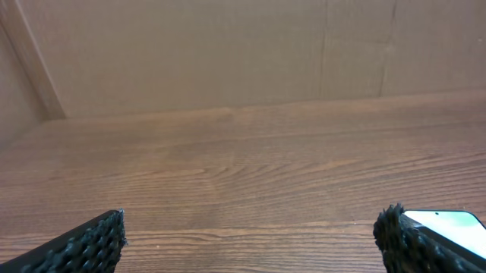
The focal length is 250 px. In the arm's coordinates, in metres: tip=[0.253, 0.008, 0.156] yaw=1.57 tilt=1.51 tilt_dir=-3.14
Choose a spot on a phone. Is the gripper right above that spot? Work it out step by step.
Phone: pixel (466, 228)
Spot straight below the gripper: below the picture
Gap right in the picture: about 0.227 m
Gap up in the picture: about 0.111 m
Picture right, in the arm's axes = (cos(yaw), sin(yaw)) = (cos(1.57), sin(1.57)) = (0.001, 1.000)
Picture up, in the arm's axes = (-sin(yaw), cos(yaw)) = (-1.000, 0.001)
Move = gap right * picture right + gap up * picture up = 0.227 * (0.001, 1.000) + 0.111 * (-1.000, 0.001) = (-0.111, 0.227) m
Goal = tip + move = (0.253, 0.008) + (-0.111, 0.227) = (0.142, 0.235) m
Length of the move = sqrt((-0.111)^2 + 0.227^2) = 0.253 m
Lined up (within 0.02 m)? 0.253 >= 0.02, so no
